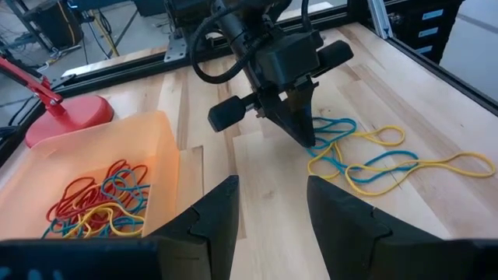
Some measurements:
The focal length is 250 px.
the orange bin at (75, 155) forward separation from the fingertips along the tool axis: 231 millimeters
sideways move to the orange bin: 262 millimeters to the left
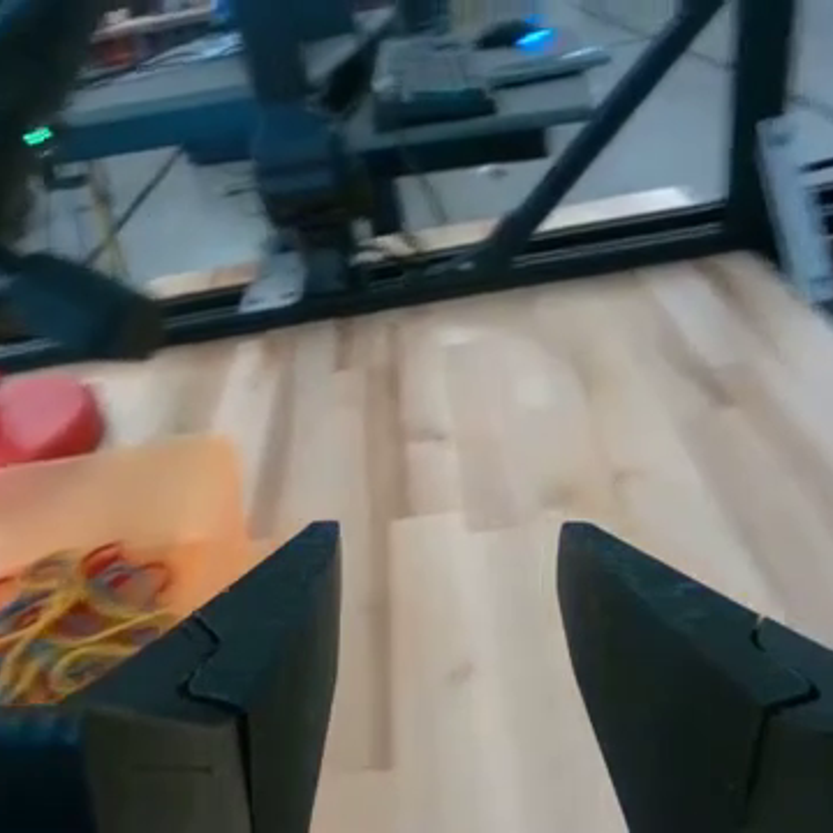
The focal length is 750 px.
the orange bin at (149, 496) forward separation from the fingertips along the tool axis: 297 millimeters
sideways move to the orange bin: 147 millimeters to the left
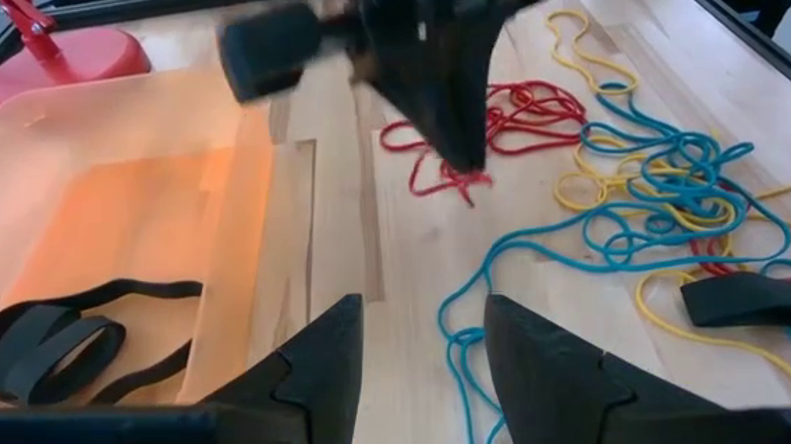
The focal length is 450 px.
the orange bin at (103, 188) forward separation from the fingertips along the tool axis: 238 millimeters
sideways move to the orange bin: 226 millimeters to the left
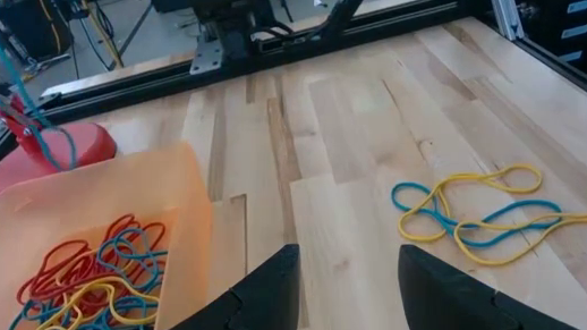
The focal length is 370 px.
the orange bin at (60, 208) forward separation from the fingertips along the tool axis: 231 millimeters
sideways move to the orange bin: 261 millimeters to the left
